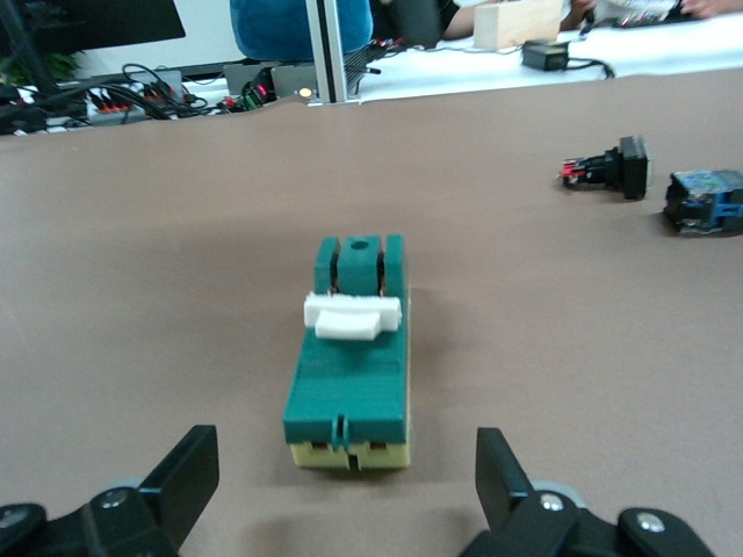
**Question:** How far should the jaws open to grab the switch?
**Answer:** 4.4 cm

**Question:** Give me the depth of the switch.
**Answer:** 18.2 cm

